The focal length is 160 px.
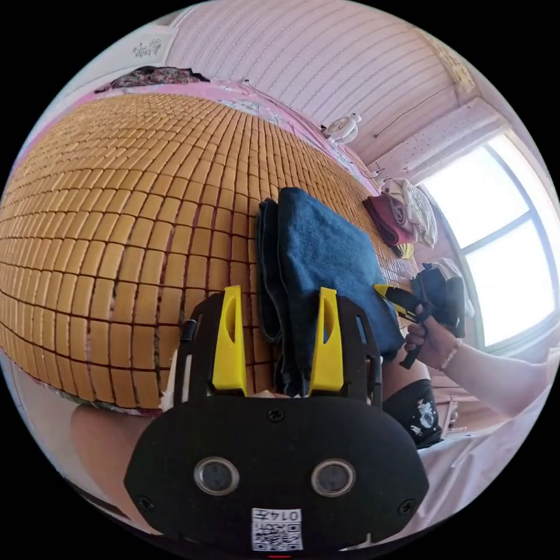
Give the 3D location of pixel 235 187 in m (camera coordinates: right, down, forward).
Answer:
(-0.088, -0.187, 0.277)

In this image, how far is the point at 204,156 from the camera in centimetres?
26.4

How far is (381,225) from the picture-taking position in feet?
2.182

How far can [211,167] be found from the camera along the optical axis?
0.865 feet

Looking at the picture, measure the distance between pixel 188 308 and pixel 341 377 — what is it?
17.1 cm

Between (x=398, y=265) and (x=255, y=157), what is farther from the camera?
(x=398, y=265)

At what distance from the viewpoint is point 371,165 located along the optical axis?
1.802m

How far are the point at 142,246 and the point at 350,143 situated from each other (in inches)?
100.70

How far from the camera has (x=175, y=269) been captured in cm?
17.5

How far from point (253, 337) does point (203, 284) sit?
0.091m

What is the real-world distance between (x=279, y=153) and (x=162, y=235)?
488 millimetres

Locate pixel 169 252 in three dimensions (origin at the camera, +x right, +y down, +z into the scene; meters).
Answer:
(-0.142, -0.041, 0.177)

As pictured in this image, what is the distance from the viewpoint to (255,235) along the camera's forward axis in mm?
257

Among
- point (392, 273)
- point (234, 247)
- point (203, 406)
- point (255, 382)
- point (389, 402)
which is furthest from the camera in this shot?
point (392, 273)

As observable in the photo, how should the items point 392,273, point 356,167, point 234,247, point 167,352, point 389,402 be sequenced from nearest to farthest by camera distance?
point 167,352 < point 234,247 < point 389,402 < point 392,273 < point 356,167

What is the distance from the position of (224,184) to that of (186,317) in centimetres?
24.4

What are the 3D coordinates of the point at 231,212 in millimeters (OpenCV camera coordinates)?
(-83, -121, 251)

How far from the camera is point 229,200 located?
256 mm

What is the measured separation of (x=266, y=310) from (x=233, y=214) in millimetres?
167

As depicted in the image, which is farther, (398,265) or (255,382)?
(398,265)

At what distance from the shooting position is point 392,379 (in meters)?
0.390

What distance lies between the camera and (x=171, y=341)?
146 mm

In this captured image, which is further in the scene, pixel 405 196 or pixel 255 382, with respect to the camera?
pixel 405 196
